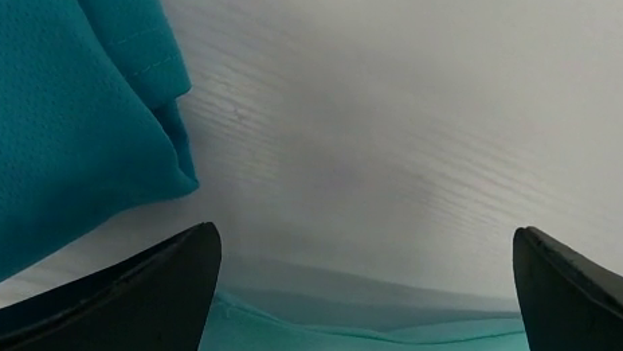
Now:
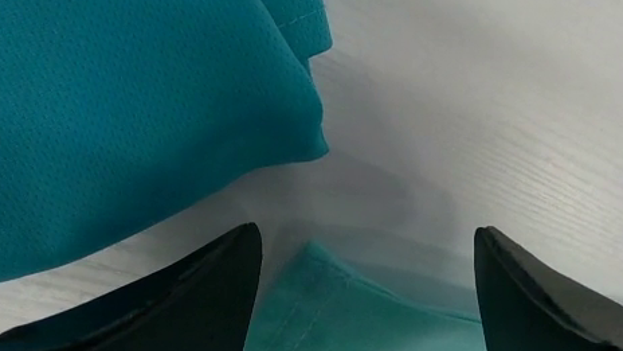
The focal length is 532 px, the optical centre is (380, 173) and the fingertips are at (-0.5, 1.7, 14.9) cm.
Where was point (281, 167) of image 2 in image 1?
[149, 206]
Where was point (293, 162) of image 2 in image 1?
[161, 200]
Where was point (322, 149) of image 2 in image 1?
[190, 186]
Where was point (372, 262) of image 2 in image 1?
[254, 289]
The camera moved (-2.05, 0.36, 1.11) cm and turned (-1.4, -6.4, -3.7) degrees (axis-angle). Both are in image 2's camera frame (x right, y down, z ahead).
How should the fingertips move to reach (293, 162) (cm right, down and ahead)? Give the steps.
Match in image 1: (161, 200)
Lens distortion: small
With the camera's turn undone = (161, 200) rotated by (1.4, 6.4, 3.7) degrees = (227, 174)
Disparity in x = 227 − 293 = -66 px
Pixels from centre = 227 − 380 = -153 px
Depth = (focal length × move right − pixels from centre × move ahead) / disparity = (532 × (-2.05) − (-153) × 1.11) / (-66) = (-1090.6 − (-169.83)) / (-66) = -920.77 / (-66) = 14.0 cm
Right of the camera = (x − centre x) × depth / focal length = (293 − 380) × 14.0 / 532 = -2.3 cm
Down from the camera = (y − centre y) × depth / focal length = (162 − 173) × 14.0 / 532 = -0.3 cm
From the fingertips = (right, down, depth) − fingertips = (-2.3, -0.3, 14.0) − (-0.5, 1.7, 14.9) = (-1.8, -2.0, -0.9) cm
Between the fingers? no
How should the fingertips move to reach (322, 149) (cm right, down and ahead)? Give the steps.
Match in image 1: (190, 186)
Lens distortion: small
With the camera's turn undone = (190, 186) rotated by (1.4, 6.4, 3.7) degrees = (255, 163)
Disparity in x = 255 − 322 = -67 px
Pixels from centre = 255 − 380 = -125 px
Depth = (focal length × move right − pixels from centre × move ahead) / disparity = (532 × (-2.05) − (-125) × 1.11) / (-67) = (-1090.6 − (-138.75)) / (-67) = -951.85 / (-67) = 14.2 cm
Right of the camera = (x − centre x) × depth / focal length = (322 − 380) × 14.2 / 532 = -1.5 cm
Down from the camera = (y − centre y) × depth / focal length = (149 − 173) × 14.2 / 532 = -0.6 cm
From the fingertips = (right, down, depth) − fingertips = (-1.5, -0.6, 14.2) − (-0.5, 1.7, 14.9) = (-1.0, -2.3, -0.7) cm
Between the fingers? no
